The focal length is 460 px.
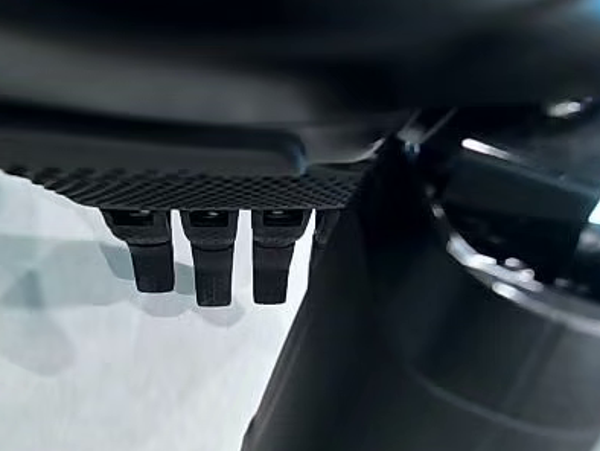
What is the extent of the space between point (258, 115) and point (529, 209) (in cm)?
3.5

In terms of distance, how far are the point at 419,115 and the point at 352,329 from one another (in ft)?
0.09

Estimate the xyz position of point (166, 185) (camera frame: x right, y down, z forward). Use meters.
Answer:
(-0.026, -0.008, 0.089)

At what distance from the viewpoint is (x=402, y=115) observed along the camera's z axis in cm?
5.7

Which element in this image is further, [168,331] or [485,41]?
[168,331]

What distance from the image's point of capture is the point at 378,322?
0.06 m

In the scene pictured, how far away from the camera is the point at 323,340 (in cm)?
6.7

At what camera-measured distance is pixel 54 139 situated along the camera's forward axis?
0.194 ft

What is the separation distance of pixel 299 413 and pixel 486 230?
0.122 feet

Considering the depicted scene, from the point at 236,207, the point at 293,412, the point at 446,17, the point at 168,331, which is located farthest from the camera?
the point at 168,331

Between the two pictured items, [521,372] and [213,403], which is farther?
[213,403]

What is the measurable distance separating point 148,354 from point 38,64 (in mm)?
217

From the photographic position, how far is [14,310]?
0.659 ft

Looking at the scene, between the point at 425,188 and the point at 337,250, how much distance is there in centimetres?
1.5

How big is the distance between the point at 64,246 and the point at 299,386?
0.17 metres

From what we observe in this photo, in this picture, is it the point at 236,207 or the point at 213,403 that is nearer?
the point at 236,207

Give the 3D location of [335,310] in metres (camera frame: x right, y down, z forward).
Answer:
(0.005, 0.012, 0.065)

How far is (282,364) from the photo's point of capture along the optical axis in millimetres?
77

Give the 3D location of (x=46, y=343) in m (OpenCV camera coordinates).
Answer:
(-0.127, 0.059, 0.215)

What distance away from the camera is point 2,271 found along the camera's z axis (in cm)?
19.1

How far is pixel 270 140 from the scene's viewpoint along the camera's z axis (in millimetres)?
61

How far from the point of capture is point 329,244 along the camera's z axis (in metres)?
0.07

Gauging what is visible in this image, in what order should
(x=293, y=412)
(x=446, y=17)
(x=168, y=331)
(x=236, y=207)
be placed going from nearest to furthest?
(x=446, y=17)
(x=293, y=412)
(x=236, y=207)
(x=168, y=331)
